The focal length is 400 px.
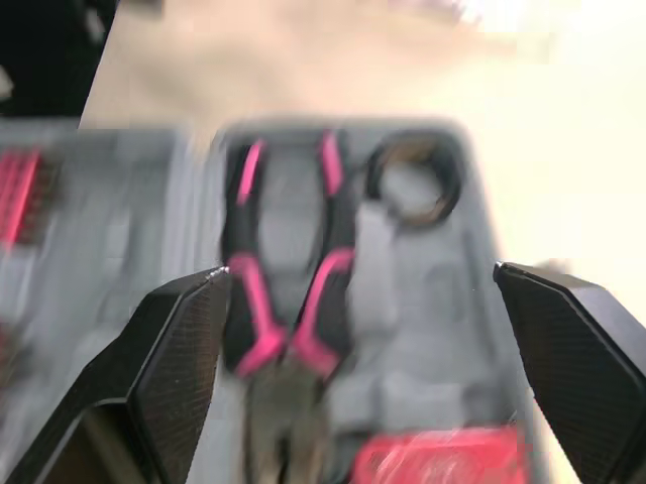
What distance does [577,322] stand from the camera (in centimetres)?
6.6

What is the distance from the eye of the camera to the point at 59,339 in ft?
0.516

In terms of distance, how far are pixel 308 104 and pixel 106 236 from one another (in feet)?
0.403

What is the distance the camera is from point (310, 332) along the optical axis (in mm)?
155

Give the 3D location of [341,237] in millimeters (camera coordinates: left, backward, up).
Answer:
(-8, -176, 2)

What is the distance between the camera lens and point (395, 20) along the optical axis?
0.251 m

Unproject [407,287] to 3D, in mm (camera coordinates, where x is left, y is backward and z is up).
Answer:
(-37, -172, -20)

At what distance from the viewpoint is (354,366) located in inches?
6.24

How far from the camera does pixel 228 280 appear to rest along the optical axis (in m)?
0.100

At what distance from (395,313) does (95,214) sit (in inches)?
5.59

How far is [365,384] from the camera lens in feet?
0.511

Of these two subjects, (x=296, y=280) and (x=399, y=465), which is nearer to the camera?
(x=399, y=465)

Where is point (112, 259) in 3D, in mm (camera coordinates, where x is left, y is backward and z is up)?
(92, -173, -8)

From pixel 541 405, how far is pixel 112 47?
271 mm

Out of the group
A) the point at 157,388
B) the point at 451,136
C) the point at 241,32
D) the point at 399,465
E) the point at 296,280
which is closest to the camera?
the point at 157,388

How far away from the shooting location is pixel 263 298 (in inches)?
6.29

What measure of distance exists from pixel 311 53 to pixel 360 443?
209mm

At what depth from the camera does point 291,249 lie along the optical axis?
0.179 m

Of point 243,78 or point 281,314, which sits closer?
point 281,314

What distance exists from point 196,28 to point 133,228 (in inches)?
5.51

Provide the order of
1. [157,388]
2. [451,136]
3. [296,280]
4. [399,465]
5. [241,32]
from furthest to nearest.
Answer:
[241,32], [451,136], [296,280], [399,465], [157,388]

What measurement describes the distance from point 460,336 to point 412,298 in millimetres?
25
